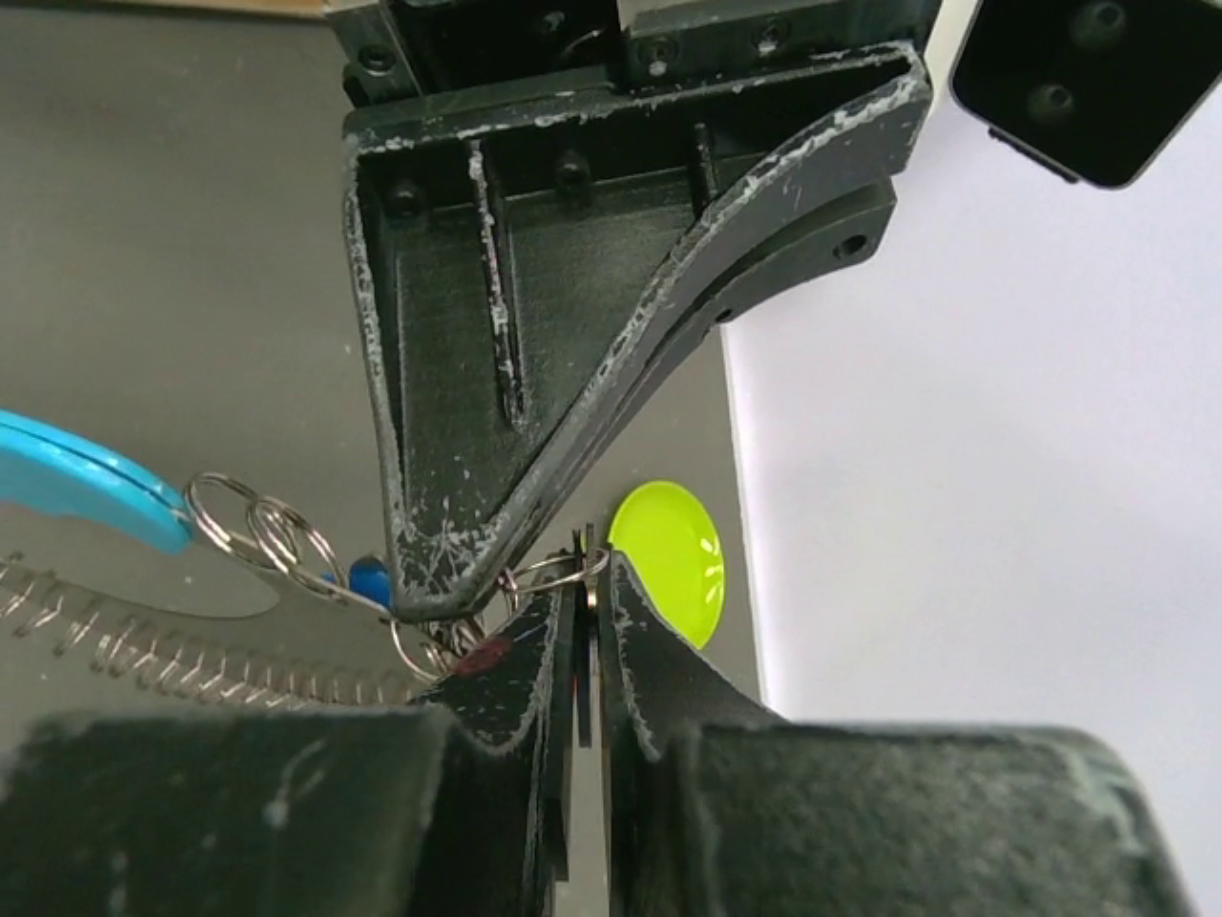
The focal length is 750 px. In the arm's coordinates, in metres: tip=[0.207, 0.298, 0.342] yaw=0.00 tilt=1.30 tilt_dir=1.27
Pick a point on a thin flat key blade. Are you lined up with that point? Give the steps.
Thin flat key blade: at (587, 598)
Where the gripper would land if lowered vertically: (108, 638)
Error right in the picture ~ -0.021 m (measured parallel to the ground, though from here the point appears right of the landing spot)
Error up in the picture ~ -0.010 m (measured parallel to the ground, though from here the point appears above the landing spot)
Picture right, in the arm's axes = (cos(yaw), sin(yaw)) = (cos(0.00), sin(0.00)) = (1.000, 0.000)
Picture up, in the arm's axes = (-sin(yaw), cos(yaw)) = (0.000, 1.000)
Move = error right * picture right + error up * picture up = -0.021 * (1.000, 0.000) + (-0.010) * (0.000, 1.000) = (-0.021, -0.010) m
New position = tip + move = (0.207, 0.298) + (-0.021, -0.010) = (0.186, 0.288) m
Length of the move = sqrt((-0.021)**2 + (-0.010)**2) = 0.023 m
Lined up (within 0.02 m)? 0.023 >= 0.02, so no
